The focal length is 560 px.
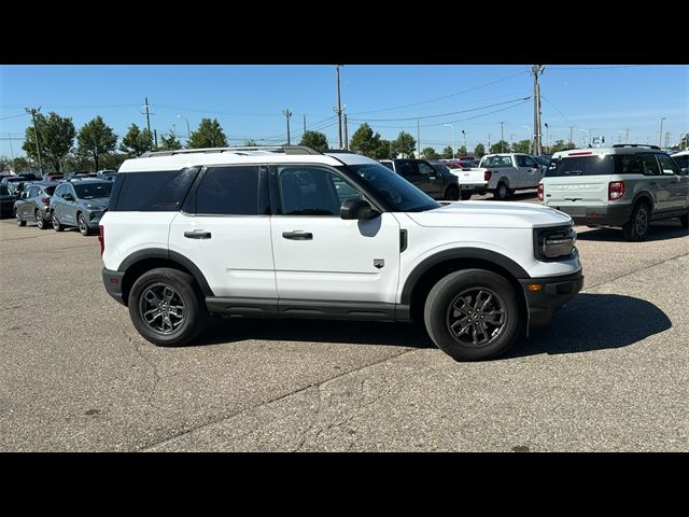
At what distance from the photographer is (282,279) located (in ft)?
17.0

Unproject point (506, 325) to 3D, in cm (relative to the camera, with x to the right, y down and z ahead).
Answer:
(137, 57, 475)

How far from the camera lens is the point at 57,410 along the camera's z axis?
165 inches

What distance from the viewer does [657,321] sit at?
19.0 ft

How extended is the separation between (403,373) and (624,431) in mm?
1704

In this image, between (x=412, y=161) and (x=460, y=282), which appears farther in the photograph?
(x=412, y=161)

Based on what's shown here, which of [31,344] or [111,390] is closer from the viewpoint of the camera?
[111,390]

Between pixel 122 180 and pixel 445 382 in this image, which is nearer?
pixel 445 382

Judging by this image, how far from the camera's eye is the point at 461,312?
4.82 metres

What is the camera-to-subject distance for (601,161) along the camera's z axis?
11.2 metres

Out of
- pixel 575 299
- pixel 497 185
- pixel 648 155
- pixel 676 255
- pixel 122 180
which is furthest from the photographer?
pixel 497 185

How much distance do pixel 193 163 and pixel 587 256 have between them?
7097 mm

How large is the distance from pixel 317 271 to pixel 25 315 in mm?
4452

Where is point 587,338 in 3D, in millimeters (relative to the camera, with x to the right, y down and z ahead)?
(2299, 760, 5316)

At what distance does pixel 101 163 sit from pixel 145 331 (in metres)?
71.9

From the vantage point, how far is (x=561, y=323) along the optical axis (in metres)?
5.86

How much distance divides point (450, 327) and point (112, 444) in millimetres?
2749

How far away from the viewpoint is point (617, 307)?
251 inches

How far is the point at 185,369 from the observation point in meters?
4.95

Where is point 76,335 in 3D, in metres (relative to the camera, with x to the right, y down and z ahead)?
(-2.93, 0.84, 6.15)

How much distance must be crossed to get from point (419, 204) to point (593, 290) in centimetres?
329

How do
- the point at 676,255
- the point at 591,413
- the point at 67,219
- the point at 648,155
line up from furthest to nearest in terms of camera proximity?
the point at 67,219 > the point at 648,155 > the point at 676,255 > the point at 591,413

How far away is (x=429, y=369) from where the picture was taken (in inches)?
185
